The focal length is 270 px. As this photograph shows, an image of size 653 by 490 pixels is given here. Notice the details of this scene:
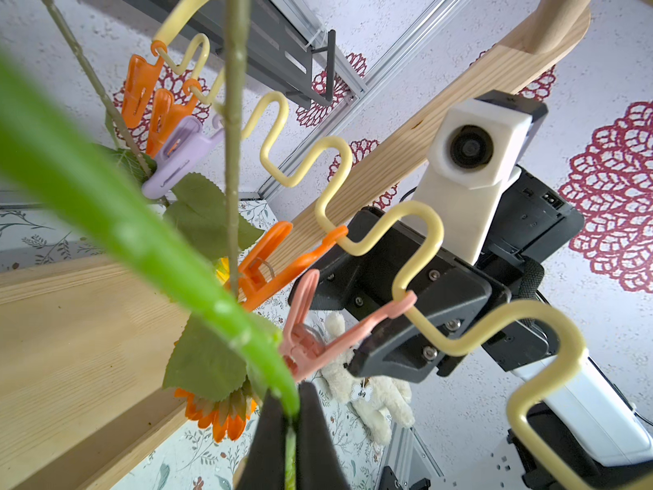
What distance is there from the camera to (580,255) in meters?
0.640

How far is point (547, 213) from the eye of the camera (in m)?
0.204

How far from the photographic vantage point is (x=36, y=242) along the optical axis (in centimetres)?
32.8

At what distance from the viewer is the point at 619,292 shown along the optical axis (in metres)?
0.623

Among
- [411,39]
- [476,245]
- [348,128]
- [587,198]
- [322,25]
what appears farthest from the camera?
[348,128]

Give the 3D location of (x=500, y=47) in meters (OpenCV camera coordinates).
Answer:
(0.162, -0.174, 0.276)

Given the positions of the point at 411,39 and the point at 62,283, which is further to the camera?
the point at 411,39

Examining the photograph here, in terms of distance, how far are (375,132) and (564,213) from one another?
2.049 feet

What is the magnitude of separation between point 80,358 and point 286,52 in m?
0.477

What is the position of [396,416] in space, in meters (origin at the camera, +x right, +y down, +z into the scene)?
(0.159, 0.378, 0.670)

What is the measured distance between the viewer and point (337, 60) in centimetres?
54.9

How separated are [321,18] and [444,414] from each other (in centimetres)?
94.3

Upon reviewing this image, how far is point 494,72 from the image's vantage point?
0.917 ft

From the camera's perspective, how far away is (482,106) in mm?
137

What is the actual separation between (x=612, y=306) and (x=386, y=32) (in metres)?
0.716

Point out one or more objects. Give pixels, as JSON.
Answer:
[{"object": "wavy bar", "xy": [332, 144]}, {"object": "orange flower", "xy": [222, 417]}]

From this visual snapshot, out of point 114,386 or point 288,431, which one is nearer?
point 288,431

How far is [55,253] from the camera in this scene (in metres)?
0.339
